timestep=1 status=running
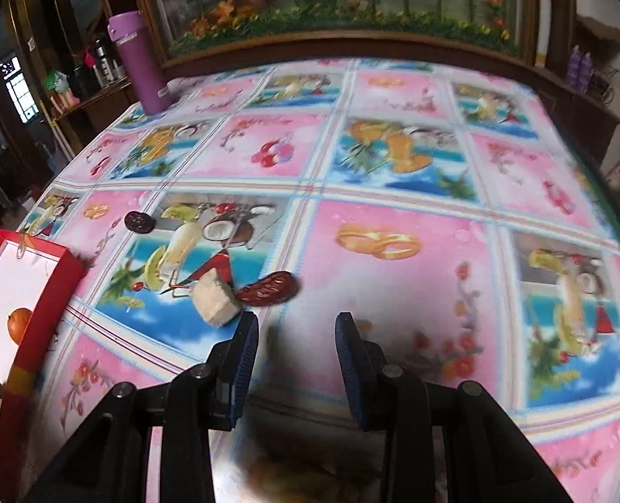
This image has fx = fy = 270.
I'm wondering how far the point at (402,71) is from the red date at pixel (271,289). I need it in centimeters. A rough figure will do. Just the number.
40
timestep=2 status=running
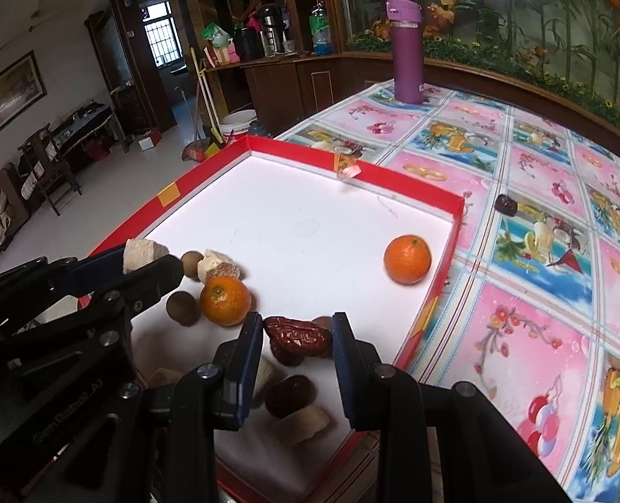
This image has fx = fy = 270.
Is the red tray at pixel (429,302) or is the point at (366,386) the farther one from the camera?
red tray at pixel (429,302)
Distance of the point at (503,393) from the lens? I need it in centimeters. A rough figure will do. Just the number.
12
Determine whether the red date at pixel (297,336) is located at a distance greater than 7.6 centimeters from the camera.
yes
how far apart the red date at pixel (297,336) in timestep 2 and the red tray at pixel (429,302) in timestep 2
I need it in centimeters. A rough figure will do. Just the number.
9
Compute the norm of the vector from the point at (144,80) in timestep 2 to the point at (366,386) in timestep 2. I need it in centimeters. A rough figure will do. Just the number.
382
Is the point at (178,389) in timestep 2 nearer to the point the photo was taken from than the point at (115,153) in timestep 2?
yes
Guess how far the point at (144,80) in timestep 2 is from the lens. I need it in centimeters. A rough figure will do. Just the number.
243
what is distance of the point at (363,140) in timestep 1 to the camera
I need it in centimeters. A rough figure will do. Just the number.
24
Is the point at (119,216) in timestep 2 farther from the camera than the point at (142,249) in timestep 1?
yes
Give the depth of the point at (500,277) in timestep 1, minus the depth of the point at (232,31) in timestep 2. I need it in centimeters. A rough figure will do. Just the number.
-132
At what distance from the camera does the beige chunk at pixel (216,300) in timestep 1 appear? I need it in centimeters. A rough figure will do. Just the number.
13
